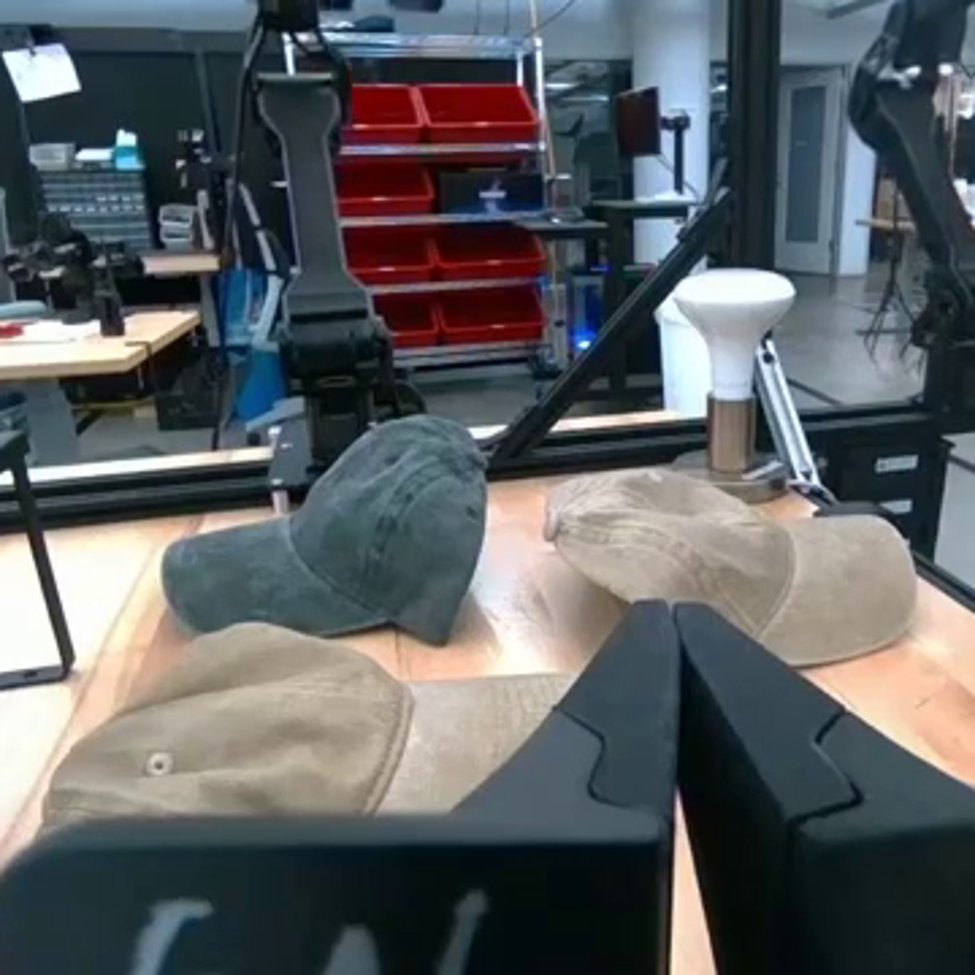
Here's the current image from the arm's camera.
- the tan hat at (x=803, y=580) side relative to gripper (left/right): right
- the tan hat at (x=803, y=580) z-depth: 0.486 m
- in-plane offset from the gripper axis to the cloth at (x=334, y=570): 0.166 m to the left; 0.160 m down
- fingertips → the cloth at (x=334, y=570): 0.436 m
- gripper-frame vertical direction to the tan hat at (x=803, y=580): down
